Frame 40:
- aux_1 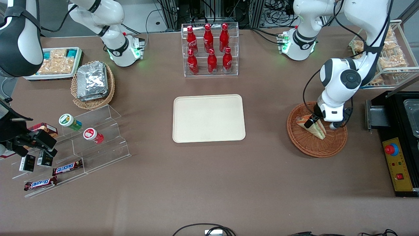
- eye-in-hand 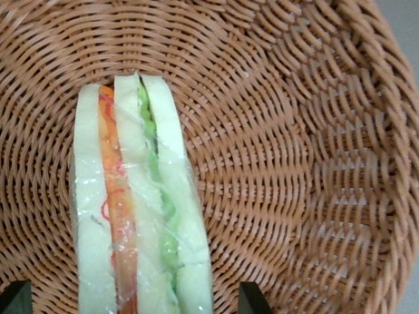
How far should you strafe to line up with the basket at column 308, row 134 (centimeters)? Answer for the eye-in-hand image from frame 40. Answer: right: 9.9 cm
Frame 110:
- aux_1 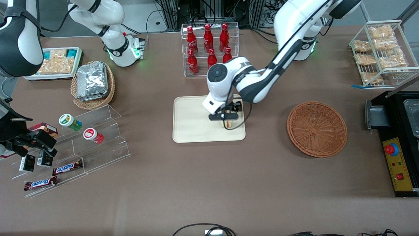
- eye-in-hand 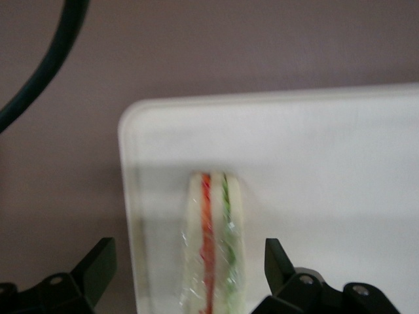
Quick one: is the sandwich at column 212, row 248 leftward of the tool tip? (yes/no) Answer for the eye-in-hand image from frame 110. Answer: no
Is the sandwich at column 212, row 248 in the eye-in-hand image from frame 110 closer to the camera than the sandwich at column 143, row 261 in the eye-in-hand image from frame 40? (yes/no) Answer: no
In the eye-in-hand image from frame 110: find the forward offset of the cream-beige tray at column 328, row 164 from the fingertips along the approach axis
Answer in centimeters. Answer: 8.9 cm
